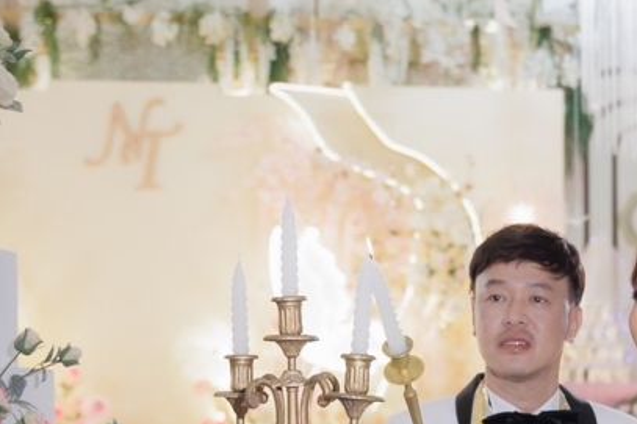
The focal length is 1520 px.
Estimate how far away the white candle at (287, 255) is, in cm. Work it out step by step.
Edges: (287, 203), (289, 297)
True span ≈ 13.1 cm
Apparent span = √((289 - 287)² + (297 - 203)²) = 94 px
Distance = focal length × true span / apparent span = 1520 × 13.1 / 94 = 211.8 cm
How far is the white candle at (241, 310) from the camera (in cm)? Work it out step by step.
Edges: (240, 266), (240, 355)
True span ≈ 13.3 cm
Apparent span = 355 - 266 = 89 px
Distance = focal length × true span / apparent span = 1520 × 13.3 / 89 = 227.1 cm
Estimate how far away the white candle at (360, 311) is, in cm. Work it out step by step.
Edges: (366, 256), (359, 354)
True span ≈ 13.6 cm
Apparent span = √((366 - 359)² + (354 - 256)²) = 98 px
Distance = focal length × true span / apparent span = 1520 × 13.6 / 98 = 210.9 cm
